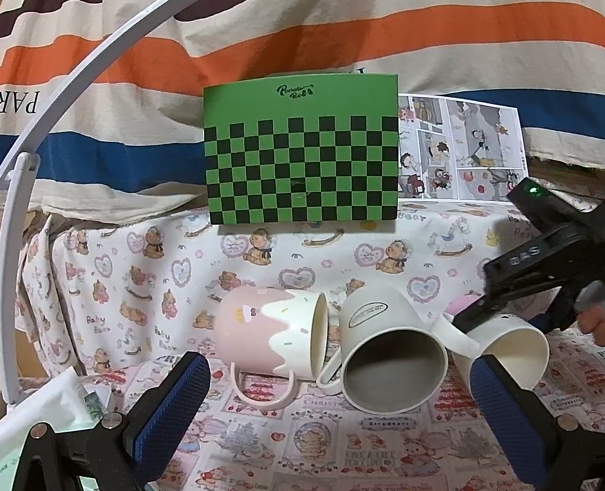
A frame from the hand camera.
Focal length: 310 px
Operator: Tell me whether the spot at pixel (228, 440) is closer to the camera than the plain white mug near (390, 357). Yes or no?
Robot: yes
Operator: Tell me whether the spot at pixel (257, 436) is closer to the camera than the comic sheet near (460, 152). Yes or no?
Robot: yes
Operator: Tell me whether the pink-and-white mug near (274, 332) is closer to the camera than the spot at pixel (163, 397). Yes or no?
Robot: no
